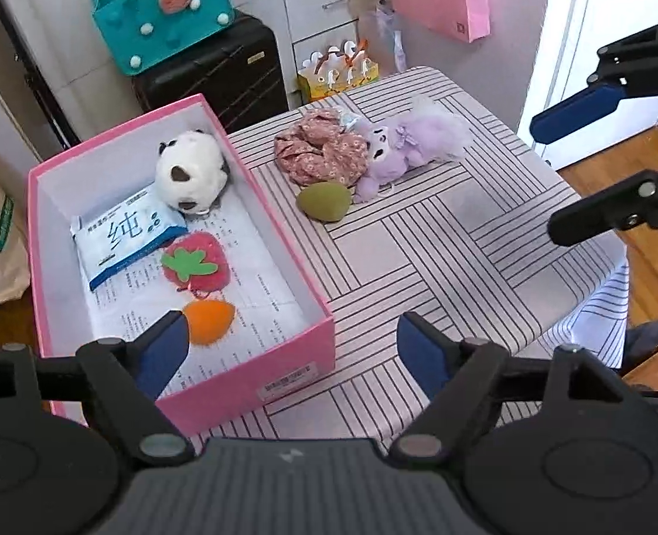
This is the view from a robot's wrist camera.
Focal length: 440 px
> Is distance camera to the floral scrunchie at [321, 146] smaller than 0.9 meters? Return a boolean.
true
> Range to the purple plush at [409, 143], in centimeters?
42.6 centimeters
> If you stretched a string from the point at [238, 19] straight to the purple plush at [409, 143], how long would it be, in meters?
0.759 meters
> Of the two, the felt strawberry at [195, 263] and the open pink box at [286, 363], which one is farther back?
the felt strawberry
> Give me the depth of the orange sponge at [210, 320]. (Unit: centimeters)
37.2 centimeters
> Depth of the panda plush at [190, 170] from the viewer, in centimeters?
39.3 centimeters
